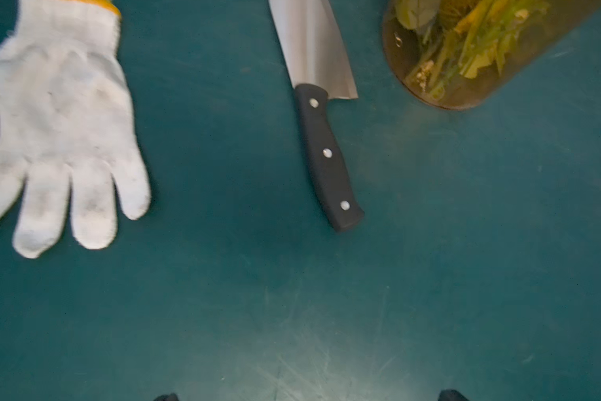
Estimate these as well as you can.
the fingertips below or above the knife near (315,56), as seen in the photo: Below
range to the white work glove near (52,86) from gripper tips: 30.5 centimeters
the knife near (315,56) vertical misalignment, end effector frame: Up 12.0 centimeters
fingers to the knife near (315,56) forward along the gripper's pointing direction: 24.9 centimeters
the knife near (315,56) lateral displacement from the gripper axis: Right 0.5 centimeters
